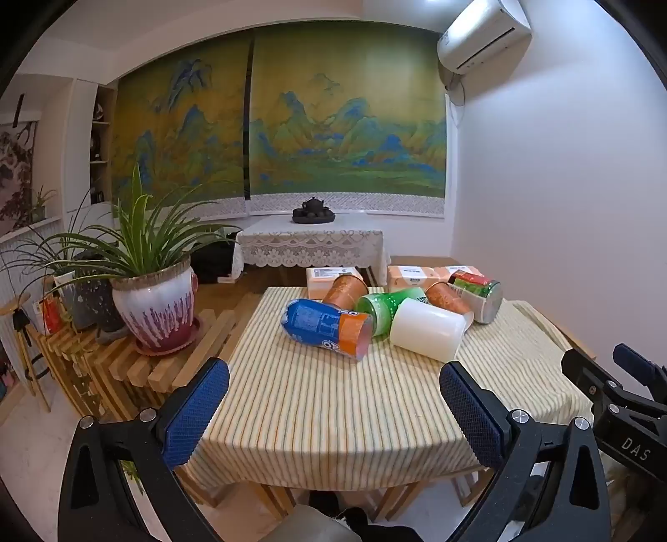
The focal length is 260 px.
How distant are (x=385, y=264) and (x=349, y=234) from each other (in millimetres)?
222

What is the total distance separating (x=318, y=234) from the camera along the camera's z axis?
1.179 meters

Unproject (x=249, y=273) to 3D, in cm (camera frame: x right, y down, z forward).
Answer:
(-49.6, -5.9, 143.3)

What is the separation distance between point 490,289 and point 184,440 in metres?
0.466

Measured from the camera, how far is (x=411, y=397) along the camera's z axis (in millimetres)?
281

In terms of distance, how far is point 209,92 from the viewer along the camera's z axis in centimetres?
138.3

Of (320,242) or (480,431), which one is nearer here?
(480,431)

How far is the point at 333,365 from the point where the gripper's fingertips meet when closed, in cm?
22.3

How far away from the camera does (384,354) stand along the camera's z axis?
363 millimetres

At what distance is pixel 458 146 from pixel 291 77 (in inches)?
52.88

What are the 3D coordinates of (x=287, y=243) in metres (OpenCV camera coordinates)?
(-0.226, -0.189, 1.195)

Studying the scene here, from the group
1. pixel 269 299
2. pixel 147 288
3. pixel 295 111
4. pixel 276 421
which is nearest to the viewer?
pixel 276 421

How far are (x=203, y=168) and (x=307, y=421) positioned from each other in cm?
197.6

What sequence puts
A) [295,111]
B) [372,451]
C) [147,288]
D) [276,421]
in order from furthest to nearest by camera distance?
[295,111] > [147,288] > [276,421] > [372,451]

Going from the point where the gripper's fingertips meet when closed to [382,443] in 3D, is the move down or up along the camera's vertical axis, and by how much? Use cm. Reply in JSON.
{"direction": "down", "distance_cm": 12.7}

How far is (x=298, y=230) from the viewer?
3.967 feet

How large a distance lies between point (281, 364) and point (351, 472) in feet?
0.576

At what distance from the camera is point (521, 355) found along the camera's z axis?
32.4 centimetres

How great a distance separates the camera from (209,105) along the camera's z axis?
143.1 centimetres

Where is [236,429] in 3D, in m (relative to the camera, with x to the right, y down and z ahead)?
(-0.107, 0.157, 0.230)

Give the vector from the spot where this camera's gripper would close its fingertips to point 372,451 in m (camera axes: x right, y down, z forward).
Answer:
(0.037, 0.131, 0.083)

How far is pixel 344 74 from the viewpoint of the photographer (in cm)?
139.4

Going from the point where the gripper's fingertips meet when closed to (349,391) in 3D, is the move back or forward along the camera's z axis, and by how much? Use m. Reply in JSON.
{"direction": "forward", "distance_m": 0.164}

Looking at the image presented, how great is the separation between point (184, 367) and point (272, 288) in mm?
285

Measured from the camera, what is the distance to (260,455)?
0.213 metres

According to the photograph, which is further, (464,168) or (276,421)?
(464,168)

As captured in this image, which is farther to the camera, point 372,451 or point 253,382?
point 253,382
